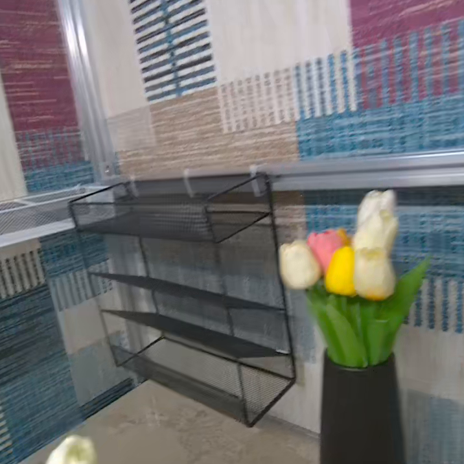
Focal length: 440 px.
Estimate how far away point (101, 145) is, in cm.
84.6
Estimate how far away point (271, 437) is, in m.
0.70
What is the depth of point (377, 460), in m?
0.45
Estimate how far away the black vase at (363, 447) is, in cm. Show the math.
Actual span: about 8.3 cm
Endpoints: (320, 450), (403, 446)
Span in pixels = sqrt((403 - 320)^2 + (450 - 446)^2) = 83 px
Depth = focal length * actual span / span in pixels = 440 * 8.3 / 83 = 44.0 cm
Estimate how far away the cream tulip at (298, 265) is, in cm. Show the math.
Actual span: about 4.4 cm
Endpoints: (292, 241), (305, 288)
Span in pixels = sqrt((305 - 292)^2 + (288 - 241)^2) = 49 px
Depth = focal length * actual span / span in pixels = 440 * 4.4 / 49 = 39.5 cm
